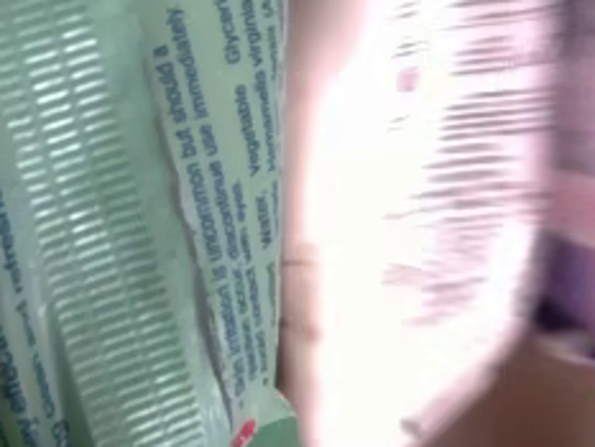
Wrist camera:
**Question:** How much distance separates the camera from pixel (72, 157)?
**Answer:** 2.9 in or so.

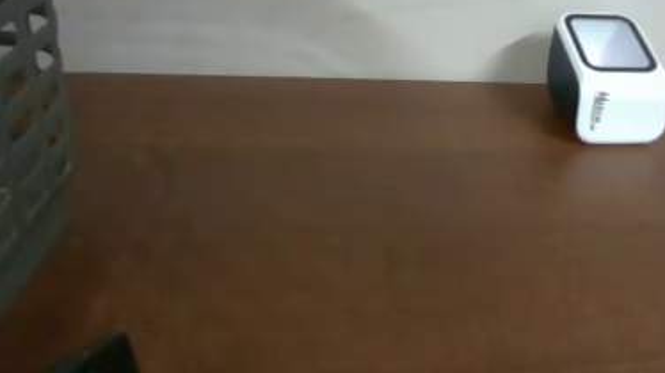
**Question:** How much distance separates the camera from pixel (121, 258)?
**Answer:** 15.1 in or so.

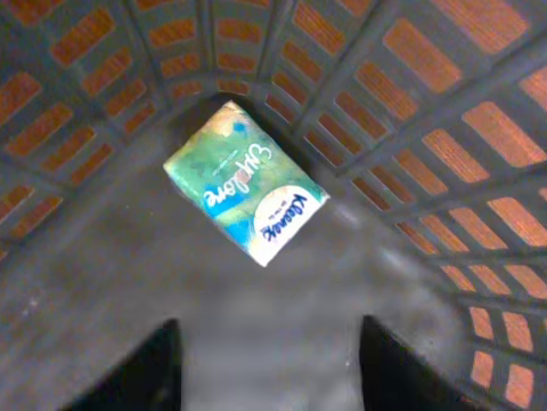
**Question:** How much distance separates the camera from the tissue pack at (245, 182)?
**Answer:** 7.4 in or so.

